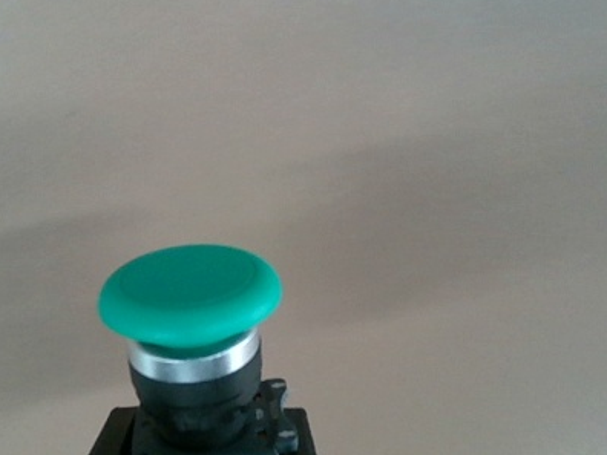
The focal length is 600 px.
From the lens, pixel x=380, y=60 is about 24.5 centimetres away.
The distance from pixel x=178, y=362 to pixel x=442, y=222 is 18.7 centimetres.
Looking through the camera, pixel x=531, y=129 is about 26.9 centimetres away.
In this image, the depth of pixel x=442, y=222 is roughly 27.7 centimetres.
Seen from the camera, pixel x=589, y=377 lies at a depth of 32.7 centimetres.
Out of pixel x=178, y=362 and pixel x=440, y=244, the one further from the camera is pixel x=440, y=244.
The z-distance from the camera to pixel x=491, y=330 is 30.4 centimetres.
